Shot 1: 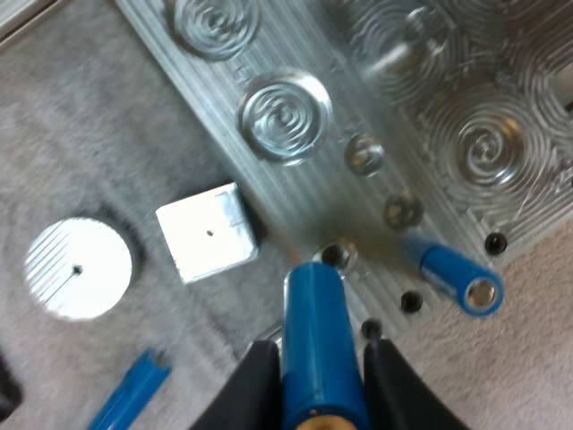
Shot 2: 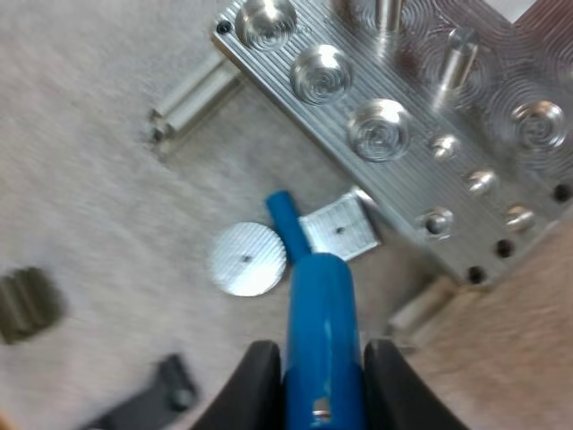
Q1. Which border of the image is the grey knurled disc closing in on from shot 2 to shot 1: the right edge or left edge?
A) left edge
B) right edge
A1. A)

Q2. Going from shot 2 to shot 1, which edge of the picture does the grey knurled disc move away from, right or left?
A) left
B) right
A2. B)

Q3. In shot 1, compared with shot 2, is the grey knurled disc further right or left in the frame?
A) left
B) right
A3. A)

